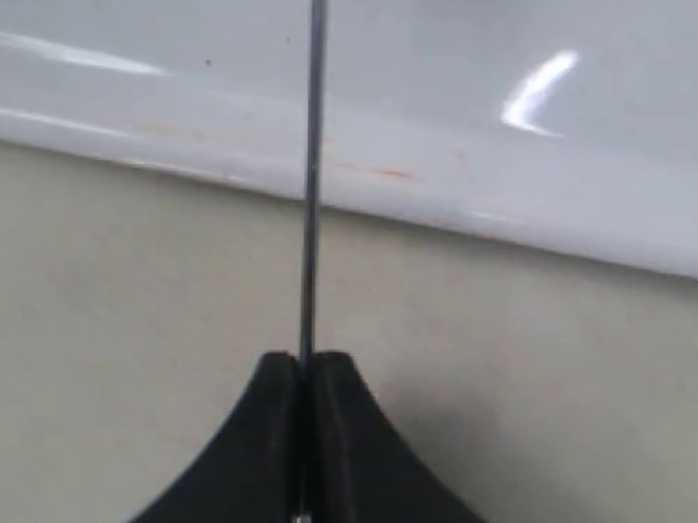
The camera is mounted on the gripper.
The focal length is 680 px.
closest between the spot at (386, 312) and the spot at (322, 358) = spot at (322, 358)
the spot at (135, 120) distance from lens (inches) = 5
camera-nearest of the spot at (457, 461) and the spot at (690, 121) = spot at (690, 121)
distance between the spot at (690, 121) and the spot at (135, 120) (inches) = 4
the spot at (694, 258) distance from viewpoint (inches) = 5
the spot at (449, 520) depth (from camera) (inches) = 3
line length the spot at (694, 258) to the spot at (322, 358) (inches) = 3
